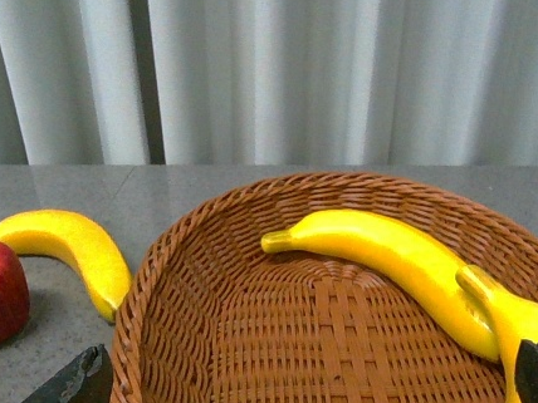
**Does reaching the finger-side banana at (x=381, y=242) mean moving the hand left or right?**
right

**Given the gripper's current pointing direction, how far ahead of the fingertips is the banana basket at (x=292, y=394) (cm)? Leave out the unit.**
12.8

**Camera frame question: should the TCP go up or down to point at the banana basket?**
down

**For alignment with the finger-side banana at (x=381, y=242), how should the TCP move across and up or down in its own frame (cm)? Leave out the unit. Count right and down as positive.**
[8.1, 11.4]

